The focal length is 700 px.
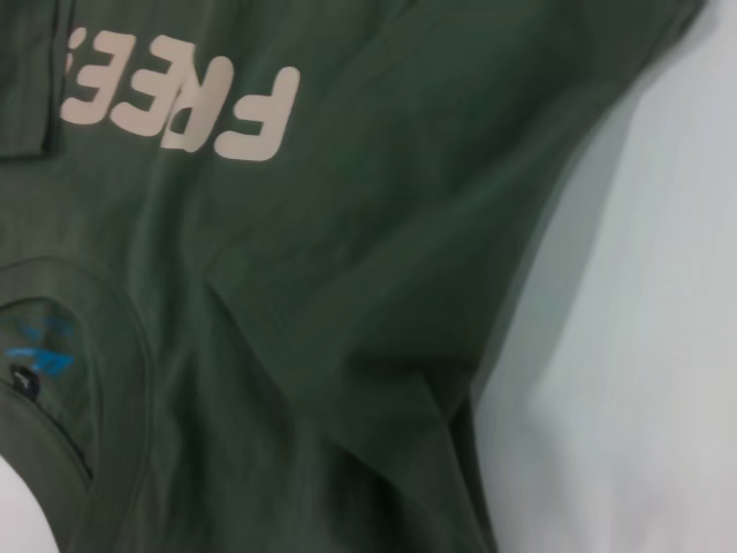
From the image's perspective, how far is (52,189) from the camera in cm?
35.7

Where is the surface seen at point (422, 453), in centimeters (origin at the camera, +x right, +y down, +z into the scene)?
(1.6, 5.9, 23.9)

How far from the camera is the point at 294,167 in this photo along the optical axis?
0.991ft

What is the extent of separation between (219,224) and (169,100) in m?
0.08

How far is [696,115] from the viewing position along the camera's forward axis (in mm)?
244

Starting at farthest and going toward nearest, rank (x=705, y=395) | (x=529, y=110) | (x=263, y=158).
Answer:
(x=263, y=158), (x=529, y=110), (x=705, y=395)

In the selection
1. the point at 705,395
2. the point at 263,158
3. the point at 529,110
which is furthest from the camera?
the point at 263,158

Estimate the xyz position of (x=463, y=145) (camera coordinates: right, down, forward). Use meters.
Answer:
(0.034, -0.052, 0.270)

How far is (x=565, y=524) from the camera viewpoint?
22.4cm

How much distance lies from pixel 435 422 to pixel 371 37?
0.551 ft

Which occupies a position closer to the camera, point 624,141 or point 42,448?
point 624,141

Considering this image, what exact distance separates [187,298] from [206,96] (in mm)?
101

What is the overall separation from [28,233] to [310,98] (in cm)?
16.1

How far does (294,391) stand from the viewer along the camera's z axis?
10.06 inches

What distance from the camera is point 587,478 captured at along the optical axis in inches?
8.84

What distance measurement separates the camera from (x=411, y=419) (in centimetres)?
24.4

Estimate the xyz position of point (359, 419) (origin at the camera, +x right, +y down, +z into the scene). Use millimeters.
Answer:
(-5, 49, 245)

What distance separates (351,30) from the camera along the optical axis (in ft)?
1.02

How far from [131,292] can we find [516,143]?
0.18m

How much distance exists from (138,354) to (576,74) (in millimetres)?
211

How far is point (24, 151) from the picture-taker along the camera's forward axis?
36.8cm

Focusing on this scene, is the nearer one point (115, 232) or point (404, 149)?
point (404, 149)
